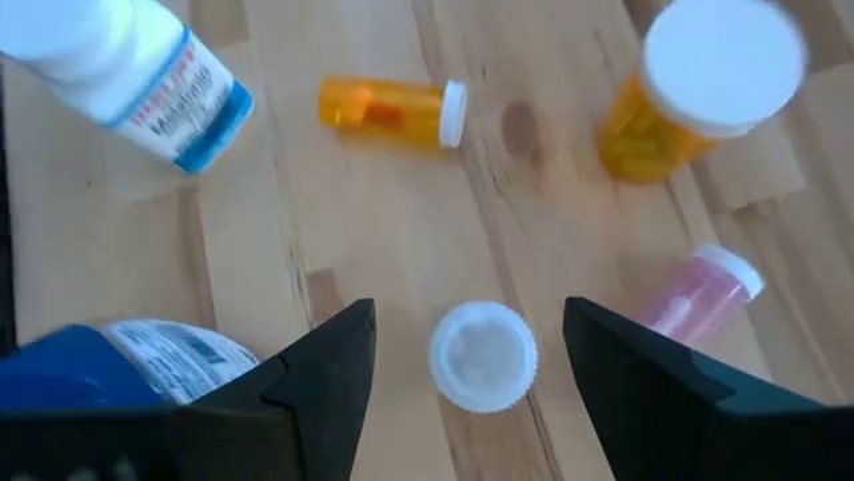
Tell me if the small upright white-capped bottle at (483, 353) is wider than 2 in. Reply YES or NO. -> NO
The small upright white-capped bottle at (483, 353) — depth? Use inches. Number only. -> 4.8
